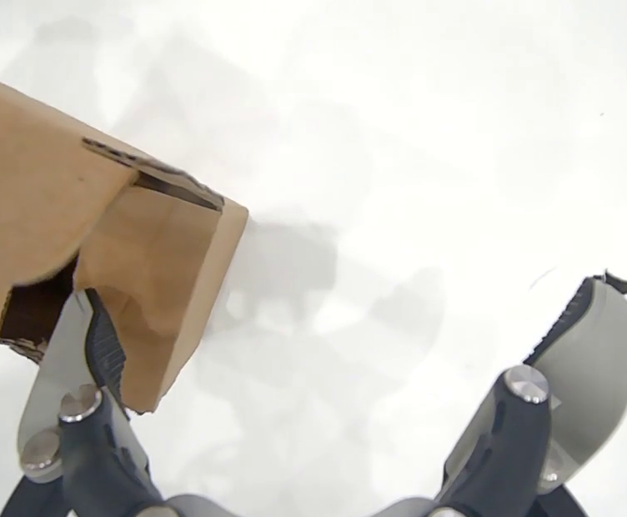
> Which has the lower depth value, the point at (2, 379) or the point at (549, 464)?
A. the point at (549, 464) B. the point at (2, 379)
A. the point at (549, 464)
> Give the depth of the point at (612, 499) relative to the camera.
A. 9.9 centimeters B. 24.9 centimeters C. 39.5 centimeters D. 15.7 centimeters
B. 24.9 centimeters
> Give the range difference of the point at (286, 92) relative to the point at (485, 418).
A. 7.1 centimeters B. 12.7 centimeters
B. 12.7 centimeters
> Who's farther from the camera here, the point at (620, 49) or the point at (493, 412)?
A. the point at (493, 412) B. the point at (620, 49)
B. the point at (620, 49)
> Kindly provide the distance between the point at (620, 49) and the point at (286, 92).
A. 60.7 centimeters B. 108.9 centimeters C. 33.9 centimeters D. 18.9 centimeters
D. 18.9 centimeters
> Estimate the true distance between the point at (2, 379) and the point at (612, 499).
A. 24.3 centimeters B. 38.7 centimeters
B. 38.7 centimeters
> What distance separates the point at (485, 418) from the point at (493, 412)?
0.4 centimeters
